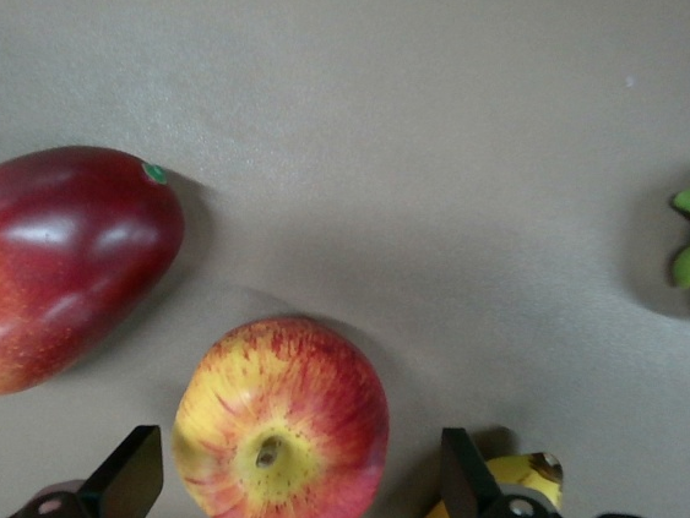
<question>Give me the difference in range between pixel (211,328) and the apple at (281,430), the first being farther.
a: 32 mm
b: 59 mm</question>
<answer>b</answer>
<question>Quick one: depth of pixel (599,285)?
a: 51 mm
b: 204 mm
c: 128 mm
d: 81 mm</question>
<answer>b</answer>
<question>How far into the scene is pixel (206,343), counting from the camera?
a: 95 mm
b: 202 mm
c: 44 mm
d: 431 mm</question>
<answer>b</answer>
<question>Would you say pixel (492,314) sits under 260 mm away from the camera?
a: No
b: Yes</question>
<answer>b</answer>
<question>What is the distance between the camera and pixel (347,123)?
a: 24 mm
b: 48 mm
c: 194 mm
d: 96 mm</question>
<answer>c</answer>
